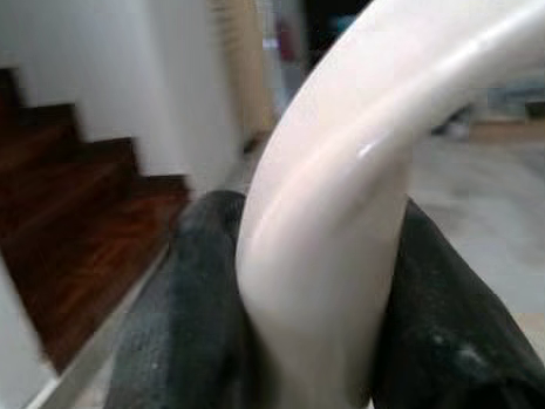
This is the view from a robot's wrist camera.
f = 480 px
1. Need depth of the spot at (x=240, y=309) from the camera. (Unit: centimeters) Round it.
The z-distance from the camera to the spot at (x=240, y=309) is 6 centimeters.
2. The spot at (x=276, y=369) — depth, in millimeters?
In camera coordinates, the spot at (x=276, y=369) has a depth of 65 millimeters.
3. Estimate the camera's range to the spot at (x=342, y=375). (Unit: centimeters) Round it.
The spot at (x=342, y=375) is at a depth of 7 centimeters.
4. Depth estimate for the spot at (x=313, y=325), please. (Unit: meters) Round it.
Along the camera's viewing axis, the spot at (x=313, y=325) is 0.06 meters out.
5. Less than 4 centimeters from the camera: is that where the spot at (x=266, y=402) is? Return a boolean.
false
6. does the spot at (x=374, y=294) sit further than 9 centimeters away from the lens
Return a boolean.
false
